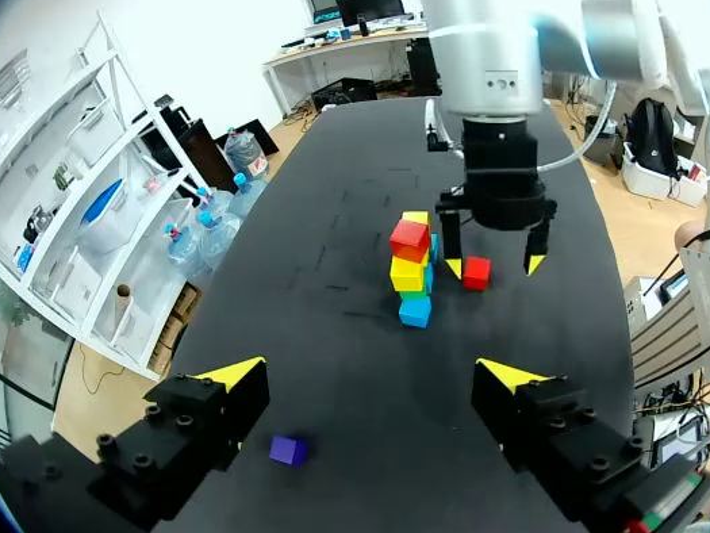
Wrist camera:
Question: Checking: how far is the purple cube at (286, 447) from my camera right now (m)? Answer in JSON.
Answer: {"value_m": 0.265}

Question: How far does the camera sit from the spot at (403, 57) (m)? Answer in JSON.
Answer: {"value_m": 2.424}

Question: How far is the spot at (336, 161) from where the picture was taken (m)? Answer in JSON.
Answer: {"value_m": 0.603}

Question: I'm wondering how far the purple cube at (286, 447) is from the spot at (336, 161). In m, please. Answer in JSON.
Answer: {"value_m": 0.551}

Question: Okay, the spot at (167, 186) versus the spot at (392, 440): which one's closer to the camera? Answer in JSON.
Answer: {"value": "spot at (392, 440)"}

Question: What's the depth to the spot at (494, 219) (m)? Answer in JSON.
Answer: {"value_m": 0.212}

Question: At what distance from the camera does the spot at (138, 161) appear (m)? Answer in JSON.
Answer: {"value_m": 1.448}

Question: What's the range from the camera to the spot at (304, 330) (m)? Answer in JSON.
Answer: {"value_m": 0.380}

